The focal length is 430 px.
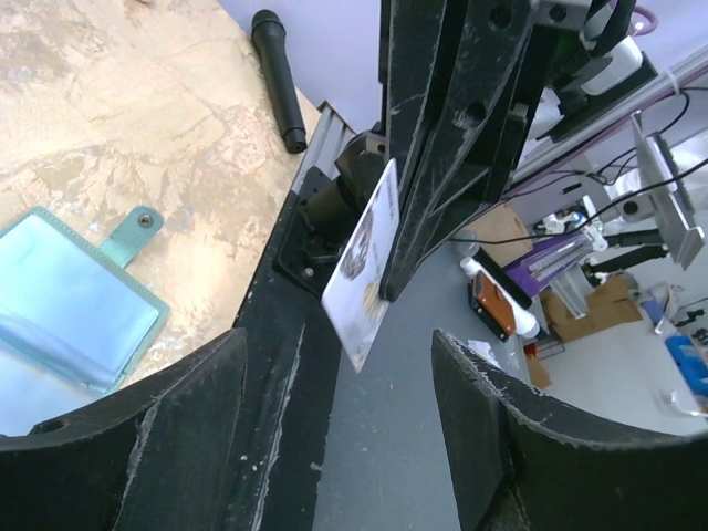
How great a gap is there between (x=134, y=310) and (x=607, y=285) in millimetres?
2919

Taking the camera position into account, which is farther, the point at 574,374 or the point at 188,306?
the point at 574,374

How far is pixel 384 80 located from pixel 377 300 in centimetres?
9.3

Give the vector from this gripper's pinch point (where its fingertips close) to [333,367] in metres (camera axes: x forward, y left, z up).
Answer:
(0.259, 0.018, -0.069)

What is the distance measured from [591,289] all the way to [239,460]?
1.420m

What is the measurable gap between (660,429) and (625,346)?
1.717ft

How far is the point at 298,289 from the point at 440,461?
245 millimetres

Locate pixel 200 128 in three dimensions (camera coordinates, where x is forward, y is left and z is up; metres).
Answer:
(0.437, 0.163, 0.143)

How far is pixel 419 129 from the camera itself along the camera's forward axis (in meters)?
0.171

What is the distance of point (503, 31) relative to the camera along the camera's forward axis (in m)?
0.149

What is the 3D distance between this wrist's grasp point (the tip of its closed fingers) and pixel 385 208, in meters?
0.048

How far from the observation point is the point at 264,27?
59.3cm

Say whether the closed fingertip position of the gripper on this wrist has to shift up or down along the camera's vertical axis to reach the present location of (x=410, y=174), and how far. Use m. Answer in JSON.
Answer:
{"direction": "up", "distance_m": 0.062}

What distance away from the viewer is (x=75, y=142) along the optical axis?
0.317m

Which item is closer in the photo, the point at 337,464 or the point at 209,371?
the point at 209,371

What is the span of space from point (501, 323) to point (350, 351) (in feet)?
2.151

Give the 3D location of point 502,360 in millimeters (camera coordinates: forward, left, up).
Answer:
(751, -247, -159)

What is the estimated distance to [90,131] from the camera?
33.1 centimetres

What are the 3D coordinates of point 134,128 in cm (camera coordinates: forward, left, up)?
(36.7, 19.5, 12.1)

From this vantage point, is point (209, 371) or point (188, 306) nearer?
point (209, 371)

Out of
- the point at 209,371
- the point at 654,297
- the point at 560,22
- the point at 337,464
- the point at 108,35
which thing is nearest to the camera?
the point at 209,371

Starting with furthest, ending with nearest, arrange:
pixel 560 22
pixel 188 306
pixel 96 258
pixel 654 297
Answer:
pixel 654 297, pixel 188 306, pixel 96 258, pixel 560 22

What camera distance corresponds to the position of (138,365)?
27.7cm

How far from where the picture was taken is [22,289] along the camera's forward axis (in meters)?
0.232

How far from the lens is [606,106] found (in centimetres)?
48.0

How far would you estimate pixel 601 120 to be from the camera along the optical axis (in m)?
0.651

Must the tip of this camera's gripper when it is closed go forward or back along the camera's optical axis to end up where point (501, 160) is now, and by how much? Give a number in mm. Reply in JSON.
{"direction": "forward", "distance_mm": 52}
